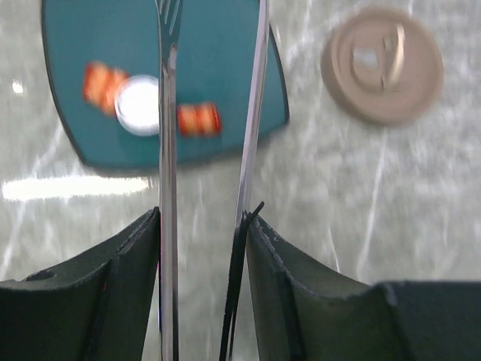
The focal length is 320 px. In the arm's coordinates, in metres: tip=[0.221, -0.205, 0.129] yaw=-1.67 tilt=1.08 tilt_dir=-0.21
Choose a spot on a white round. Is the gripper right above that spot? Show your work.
White round: at (139, 104)
Spot straight below the gripper: (181, 227)
Offset right in the picture ≈ -0.038 m
Offset up in the picture ≈ 0.090 m
Picture right, in the arm's axes = (cos(yaw), sin(yaw)) = (cos(-1.67), sin(-1.67)) = (-0.099, -0.995)
Picture up, in the arm's axes = (-sin(yaw), cos(yaw)) = (0.995, -0.099)
Move = offset right * picture right + offset up * picture up = -0.038 * (-0.099, -0.995) + 0.090 * (0.995, -0.099) = (0.093, 0.029) m
New position = tip + move = (0.221, -0.205) + (0.093, 0.029) = (0.314, -0.176) m
Distance to move = sqrt(0.093^2 + 0.029^2) = 0.097 m
Lined up (within 0.02 m)? 0.097 >= 0.02, so no
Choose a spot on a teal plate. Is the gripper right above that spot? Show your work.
Teal plate: at (217, 54)
Spot straight below the gripper: (181, 227)
Offset right in the picture ≈ 0.025 m
Offset up in the picture ≈ 0.147 m
Picture right, in the arm's axes = (cos(yaw), sin(yaw)) = (cos(-1.67), sin(-1.67)) = (-0.099, -0.995)
Picture up, in the arm's axes = (-sin(yaw), cos(yaw)) = (0.995, -0.099)
Move = offset right * picture right + offset up * picture up = 0.025 * (-0.099, -0.995) + 0.147 * (0.995, -0.099) = (0.144, -0.039) m
New position = tip + move = (0.221, -0.205) + (0.144, -0.039) = (0.365, -0.244) m
Distance to move = sqrt(0.144^2 + (-0.039)^2) = 0.149 m
Lined up (within 0.02 m)? 0.149 >= 0.02, so no
